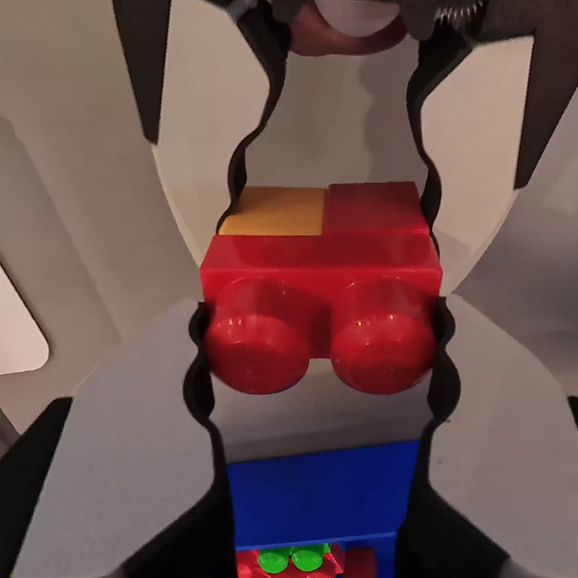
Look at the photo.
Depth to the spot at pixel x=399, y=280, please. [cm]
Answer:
Depth: 11.9 centimetres.
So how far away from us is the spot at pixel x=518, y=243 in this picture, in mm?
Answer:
The spot at pixel x=518, y=243 sits about 309 millimetres away.
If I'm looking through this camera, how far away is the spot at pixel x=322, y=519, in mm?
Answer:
Depth: 340 millimetres.
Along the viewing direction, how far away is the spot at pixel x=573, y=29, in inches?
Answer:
Approximately 4.1 inches.
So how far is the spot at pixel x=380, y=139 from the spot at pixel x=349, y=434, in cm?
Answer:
I'd say 25.2 centimetres.
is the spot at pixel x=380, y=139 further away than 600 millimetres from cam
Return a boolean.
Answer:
false
